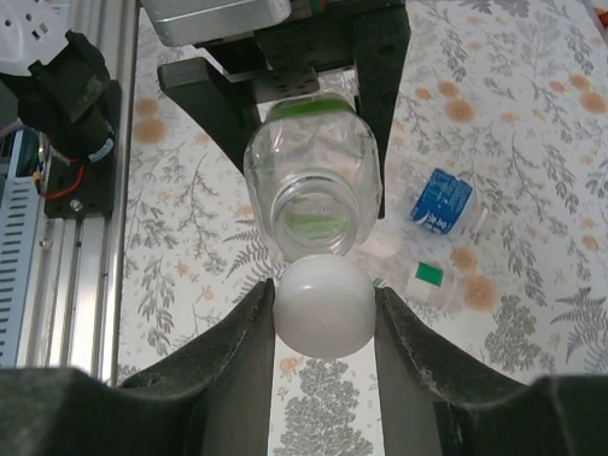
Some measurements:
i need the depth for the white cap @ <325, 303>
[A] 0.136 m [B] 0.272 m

A

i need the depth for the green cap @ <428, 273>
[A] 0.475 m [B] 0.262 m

A

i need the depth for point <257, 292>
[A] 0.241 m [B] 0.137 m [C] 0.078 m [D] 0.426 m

B

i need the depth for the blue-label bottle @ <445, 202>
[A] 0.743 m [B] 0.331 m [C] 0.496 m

C

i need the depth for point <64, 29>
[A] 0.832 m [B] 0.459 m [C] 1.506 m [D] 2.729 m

B

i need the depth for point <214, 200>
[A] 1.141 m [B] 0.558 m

B

